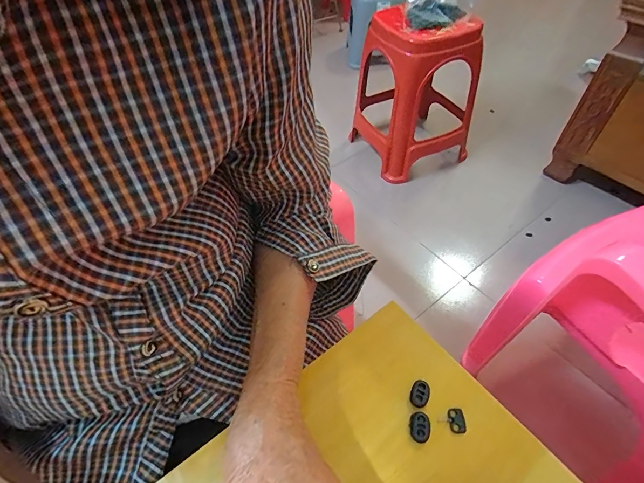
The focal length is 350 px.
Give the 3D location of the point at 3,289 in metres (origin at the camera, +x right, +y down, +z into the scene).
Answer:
(-0.138, 0.021, 0.154)

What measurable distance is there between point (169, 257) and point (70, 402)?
14.3 centimetres

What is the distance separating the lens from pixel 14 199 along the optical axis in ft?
0.501

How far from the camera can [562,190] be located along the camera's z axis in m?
1.081

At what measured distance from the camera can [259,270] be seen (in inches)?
13.26

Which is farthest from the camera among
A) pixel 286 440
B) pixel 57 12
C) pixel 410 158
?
pixel 410 158

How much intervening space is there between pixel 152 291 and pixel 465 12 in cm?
102.8

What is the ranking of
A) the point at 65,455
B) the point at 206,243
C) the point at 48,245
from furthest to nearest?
the point at 65,455 → the point at 206,243 → the point at 48,245

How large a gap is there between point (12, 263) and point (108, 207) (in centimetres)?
4.4

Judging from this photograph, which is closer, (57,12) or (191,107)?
(57,12)

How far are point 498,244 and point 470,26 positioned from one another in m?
0.594

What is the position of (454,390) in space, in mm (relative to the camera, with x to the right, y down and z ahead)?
(111, 124, 293)

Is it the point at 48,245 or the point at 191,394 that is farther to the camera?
the point at 191,394

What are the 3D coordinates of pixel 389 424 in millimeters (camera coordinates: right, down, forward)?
(55, 148, 283)

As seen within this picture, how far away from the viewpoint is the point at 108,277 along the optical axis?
201mm

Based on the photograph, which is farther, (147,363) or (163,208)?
(147,363)

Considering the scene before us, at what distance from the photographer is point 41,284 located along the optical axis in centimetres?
16.6

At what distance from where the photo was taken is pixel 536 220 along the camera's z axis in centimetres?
99.4

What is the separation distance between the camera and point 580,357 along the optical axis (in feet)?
2.449

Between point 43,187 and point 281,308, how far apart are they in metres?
0.178

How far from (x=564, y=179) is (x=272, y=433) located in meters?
1.177

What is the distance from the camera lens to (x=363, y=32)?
148.7 cm

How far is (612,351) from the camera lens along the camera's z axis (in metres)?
0.492
